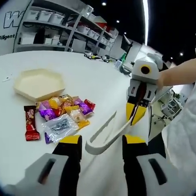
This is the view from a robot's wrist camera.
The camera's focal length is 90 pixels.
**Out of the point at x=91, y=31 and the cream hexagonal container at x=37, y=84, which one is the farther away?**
the point at x=91, y=31

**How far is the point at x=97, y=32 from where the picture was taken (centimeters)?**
297.9 cm

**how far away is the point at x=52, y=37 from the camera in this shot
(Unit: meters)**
1.715 m

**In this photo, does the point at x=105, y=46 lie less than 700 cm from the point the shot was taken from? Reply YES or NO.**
YES

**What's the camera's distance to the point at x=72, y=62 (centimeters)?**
67.2 cm

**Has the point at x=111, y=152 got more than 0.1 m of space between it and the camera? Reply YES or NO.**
YES

